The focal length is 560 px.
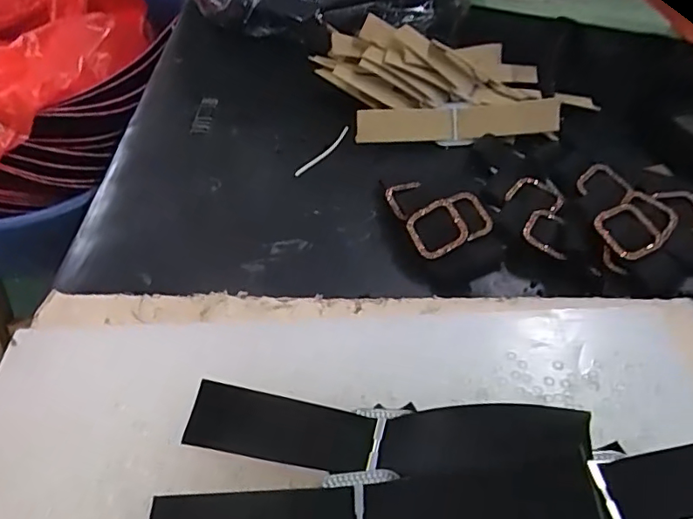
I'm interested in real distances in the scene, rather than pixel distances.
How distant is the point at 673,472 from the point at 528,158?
0.698 feet

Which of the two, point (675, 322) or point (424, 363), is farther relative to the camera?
point (675, 322)

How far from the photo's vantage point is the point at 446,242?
0.293 meters

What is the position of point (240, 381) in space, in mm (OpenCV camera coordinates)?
(-37, 42, 193)

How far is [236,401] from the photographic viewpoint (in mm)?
190

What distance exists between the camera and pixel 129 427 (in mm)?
189

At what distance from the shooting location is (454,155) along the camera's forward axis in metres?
0.372

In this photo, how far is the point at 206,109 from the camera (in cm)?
39.5

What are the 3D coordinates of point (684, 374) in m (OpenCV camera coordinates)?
(0.129, 0.044, 0.217)

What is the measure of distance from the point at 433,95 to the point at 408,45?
0.037m

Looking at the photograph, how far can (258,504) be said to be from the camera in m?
0.167

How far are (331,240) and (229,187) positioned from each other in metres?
0.076

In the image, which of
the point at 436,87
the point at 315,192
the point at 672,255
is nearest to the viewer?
the point at 672,255

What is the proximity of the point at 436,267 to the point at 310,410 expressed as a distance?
5.29 inches

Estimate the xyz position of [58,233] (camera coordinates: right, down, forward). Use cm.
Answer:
(-20.8, -1.9, 39.6)

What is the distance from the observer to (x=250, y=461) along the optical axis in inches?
6.97

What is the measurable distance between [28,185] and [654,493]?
506 millimetres

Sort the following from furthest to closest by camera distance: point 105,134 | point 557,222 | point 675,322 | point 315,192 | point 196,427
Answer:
point 105,134
point 315,192
point 557,222
point 675,322
point 196,427

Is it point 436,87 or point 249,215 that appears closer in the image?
point 249,215

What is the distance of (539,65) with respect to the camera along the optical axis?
1.420ft

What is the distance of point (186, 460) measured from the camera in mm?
181

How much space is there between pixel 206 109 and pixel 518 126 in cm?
21.6

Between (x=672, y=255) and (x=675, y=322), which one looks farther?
(x=672, y=255)
